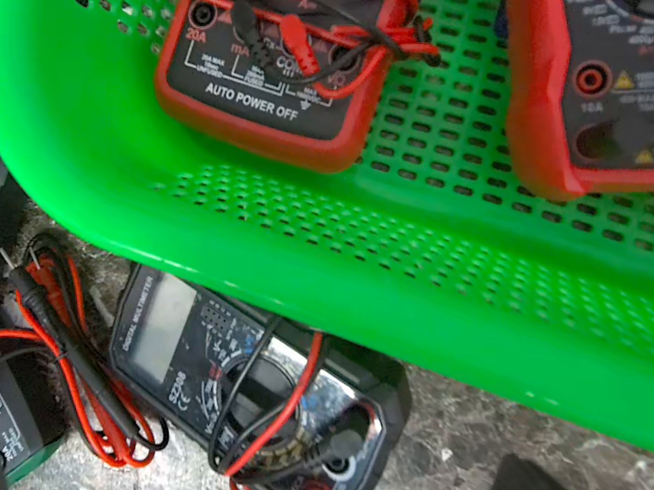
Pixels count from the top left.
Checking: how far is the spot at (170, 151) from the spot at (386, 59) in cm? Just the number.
8.8
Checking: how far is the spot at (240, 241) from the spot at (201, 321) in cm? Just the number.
7.0
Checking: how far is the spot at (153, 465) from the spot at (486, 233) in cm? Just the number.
18.0
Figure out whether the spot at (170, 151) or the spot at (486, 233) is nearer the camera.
spot at (170, 151)
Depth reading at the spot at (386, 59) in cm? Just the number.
18.9
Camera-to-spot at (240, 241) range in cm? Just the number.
13.9
